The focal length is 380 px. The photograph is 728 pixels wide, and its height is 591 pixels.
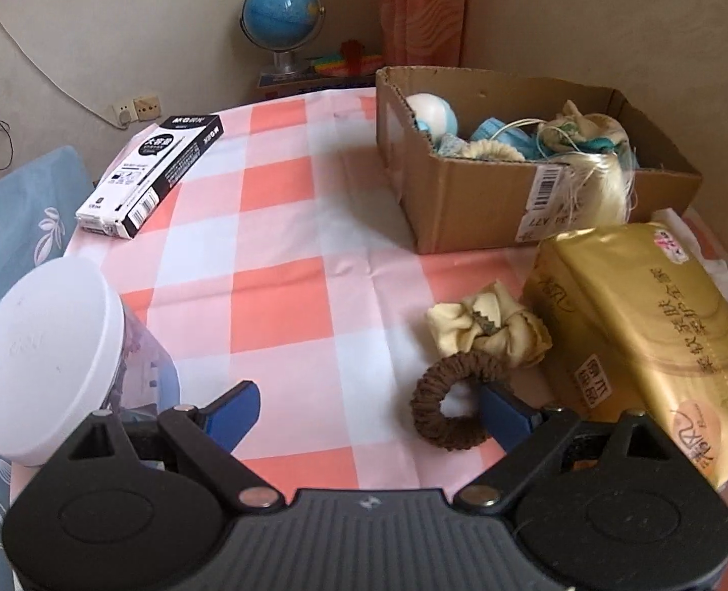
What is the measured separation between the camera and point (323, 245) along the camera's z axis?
22.9cm

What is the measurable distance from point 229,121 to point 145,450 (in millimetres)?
343

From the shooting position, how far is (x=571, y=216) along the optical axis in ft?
0.584

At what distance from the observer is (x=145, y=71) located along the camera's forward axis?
0.877 meters

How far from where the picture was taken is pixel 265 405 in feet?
0.555

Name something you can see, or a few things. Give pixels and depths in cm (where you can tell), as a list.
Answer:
- brown hair tie (449, 402)
- cardboard box (474, 200): 18.5 cm
- cream scrunchie (489, 331): 17.0 cm
- gold tissue pack (651, 341): 11.3 cm

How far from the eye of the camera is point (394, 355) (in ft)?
0.599

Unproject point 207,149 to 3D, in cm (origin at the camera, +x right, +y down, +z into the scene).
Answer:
(-14.6, -13.6, 31.1)

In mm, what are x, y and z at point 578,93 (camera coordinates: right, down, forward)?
(192, -182, 261)

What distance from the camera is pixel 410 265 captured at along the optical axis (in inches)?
8.55

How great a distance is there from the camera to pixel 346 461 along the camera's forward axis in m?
0.152

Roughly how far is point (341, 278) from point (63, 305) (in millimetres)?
146

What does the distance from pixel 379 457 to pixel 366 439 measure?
0.010m

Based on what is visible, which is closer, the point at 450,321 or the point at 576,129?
the point at 450,321

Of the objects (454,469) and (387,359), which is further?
(387,359)

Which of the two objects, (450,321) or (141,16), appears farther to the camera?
(141,16)

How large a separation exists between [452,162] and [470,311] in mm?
71

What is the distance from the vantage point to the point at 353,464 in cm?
15.1
